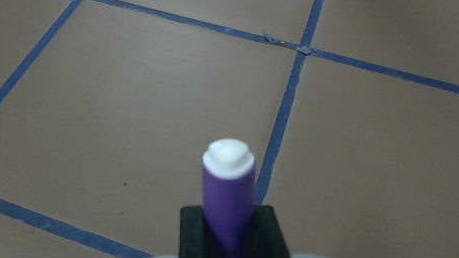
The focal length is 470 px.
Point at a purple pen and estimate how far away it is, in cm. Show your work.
Location: (229, 161)
Edges: (206, 222), (250, 222)
Apparent span = 250 - 206 = 44 px
True span ≈ 1.3 cm
Depth = focal length · true span / apparent span = 470 · 1.3 / 44 = 13.9 cm
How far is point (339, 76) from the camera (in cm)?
43.4
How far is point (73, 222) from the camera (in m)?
0.343
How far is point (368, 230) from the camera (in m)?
0.338
